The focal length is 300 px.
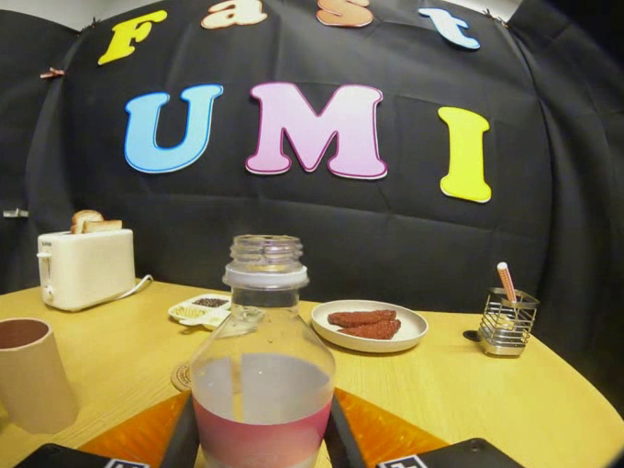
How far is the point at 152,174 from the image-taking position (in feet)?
2.44

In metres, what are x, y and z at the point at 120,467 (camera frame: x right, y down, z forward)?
(-0.053, 0.076, 0.046)

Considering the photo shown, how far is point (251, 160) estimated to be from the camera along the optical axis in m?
0.71

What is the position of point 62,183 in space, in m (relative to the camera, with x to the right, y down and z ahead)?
(-0.867, -0.244, 0.790)

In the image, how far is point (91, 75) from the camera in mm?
783

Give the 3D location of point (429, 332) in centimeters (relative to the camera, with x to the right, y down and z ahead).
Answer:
(21.5, 19.1, 47.8)

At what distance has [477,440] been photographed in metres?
0.07

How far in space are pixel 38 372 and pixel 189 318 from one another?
0.29m

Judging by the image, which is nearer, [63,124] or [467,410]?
[467,410]

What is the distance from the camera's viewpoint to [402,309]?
1.713 ft

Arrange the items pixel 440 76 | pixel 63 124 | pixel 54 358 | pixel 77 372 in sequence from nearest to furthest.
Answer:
pixel 54 358 → pixel 77 372 → pixel 440 76 → pixel 63 124

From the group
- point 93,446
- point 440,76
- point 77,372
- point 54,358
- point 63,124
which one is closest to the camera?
point 93,446

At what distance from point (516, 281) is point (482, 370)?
0.47 m

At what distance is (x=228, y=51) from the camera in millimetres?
725

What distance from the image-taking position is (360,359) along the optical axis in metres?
0.37

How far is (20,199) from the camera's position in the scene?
2.415ft

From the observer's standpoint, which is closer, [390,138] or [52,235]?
[52,235]

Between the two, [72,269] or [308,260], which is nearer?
[72,269]

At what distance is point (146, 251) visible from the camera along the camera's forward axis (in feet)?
2.46

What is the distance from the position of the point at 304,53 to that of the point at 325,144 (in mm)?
342

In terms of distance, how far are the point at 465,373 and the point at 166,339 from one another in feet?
1.36

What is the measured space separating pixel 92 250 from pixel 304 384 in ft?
1.86

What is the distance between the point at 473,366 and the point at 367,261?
39.3 centimetres
